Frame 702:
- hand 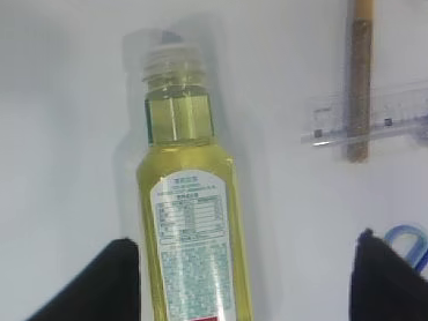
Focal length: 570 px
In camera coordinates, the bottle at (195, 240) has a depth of 328 mm.
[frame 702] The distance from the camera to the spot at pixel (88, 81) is 381 mm.
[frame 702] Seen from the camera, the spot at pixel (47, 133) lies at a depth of 380 mm.
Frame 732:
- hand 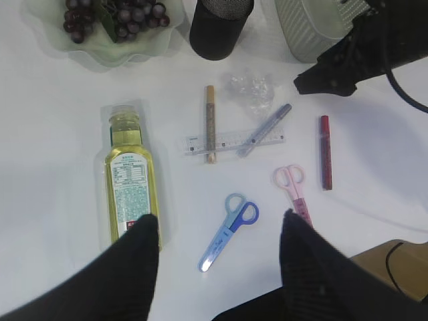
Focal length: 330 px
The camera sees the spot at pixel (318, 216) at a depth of 517 mm.
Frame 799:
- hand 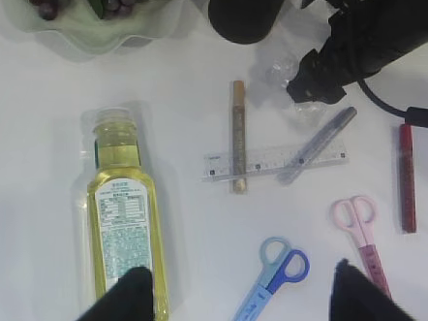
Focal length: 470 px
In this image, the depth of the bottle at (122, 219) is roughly 410 mm.
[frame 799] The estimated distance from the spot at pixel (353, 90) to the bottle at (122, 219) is 320 mm.
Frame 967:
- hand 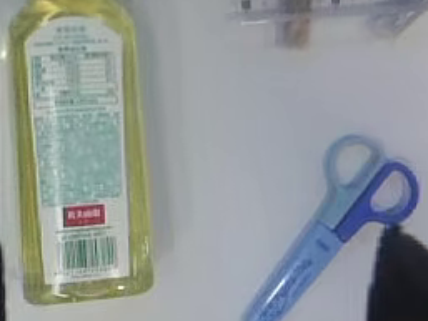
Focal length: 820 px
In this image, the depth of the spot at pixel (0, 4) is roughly 416 mm.
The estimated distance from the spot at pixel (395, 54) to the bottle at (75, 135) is 194 mm.
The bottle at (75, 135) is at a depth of 360 mm.
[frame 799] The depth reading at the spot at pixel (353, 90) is 567 mm.
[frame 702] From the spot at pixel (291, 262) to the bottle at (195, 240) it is 96 mm.
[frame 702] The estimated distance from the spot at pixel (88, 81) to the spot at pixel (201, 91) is 82 mm.
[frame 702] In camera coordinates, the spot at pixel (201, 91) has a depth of 351 mm.
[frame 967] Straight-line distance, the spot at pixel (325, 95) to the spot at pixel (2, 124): 173 mm.
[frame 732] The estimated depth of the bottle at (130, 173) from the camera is 410 mm.
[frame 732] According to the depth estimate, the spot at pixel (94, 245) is 434 mm from the camera.
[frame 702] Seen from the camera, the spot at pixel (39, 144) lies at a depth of 380 mm.
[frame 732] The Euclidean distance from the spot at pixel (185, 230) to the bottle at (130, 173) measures 118 mm.
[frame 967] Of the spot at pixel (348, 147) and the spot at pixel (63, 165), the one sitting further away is the spot at pixel (348, 147).
